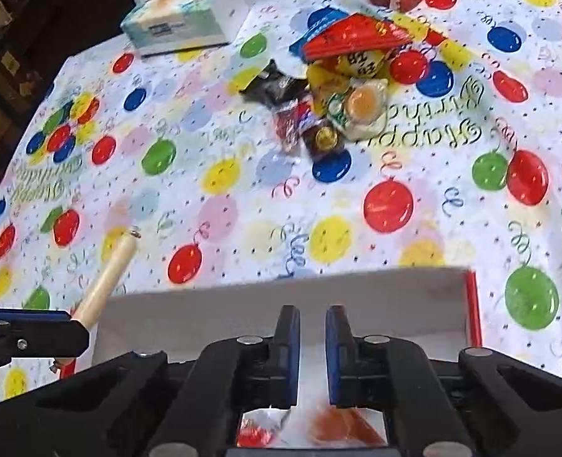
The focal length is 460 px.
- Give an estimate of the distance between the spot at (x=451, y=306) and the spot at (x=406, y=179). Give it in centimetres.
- 14.9 centimetres
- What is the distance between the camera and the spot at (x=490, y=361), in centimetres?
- 8.4 centimetres
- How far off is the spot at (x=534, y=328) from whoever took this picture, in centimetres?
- 30.1 centimetres
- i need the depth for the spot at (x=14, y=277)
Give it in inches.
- 20.3 inches
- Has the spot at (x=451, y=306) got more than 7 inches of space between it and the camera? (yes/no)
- yes
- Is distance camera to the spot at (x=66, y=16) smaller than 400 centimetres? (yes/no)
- yes
